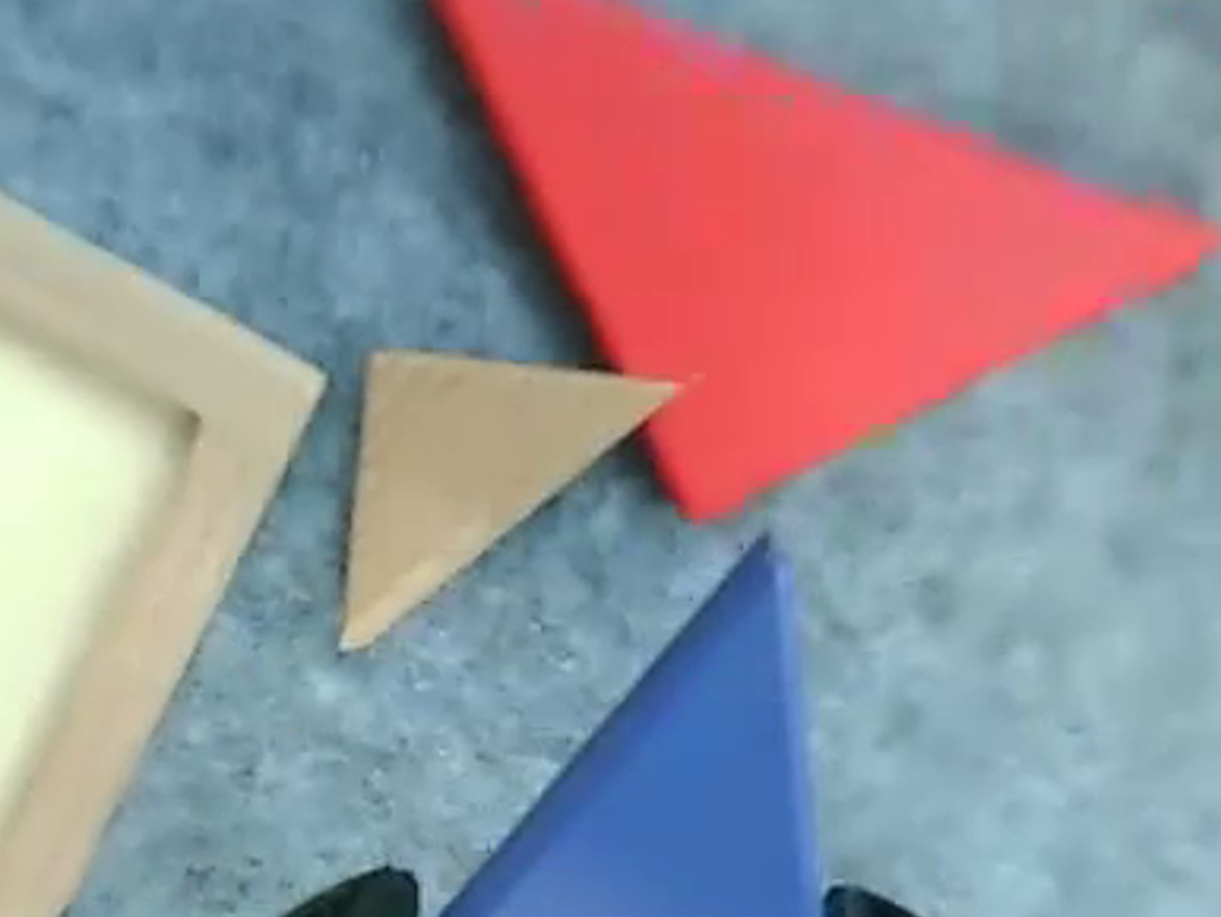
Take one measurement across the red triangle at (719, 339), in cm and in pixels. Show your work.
Actual span ≈ 4.7 cm
Edge pixels: (664, 487), (819, 79)
Span in the image = √((819 - 664)² + (487 - 79)²) = 436 px
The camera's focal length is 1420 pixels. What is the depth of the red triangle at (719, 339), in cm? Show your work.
Distance from the camera = focal length · actual span / span in the image = 1420 · 4.7 / 436 = 15.3 cm
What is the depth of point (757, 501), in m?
0.170
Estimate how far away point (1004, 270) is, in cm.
16.0
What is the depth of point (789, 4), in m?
0.155
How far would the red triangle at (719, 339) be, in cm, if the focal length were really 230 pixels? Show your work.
Distance from the camera = focal length · actual span / span in the image = 230 · 4.7 / 436 = 2.5 cm
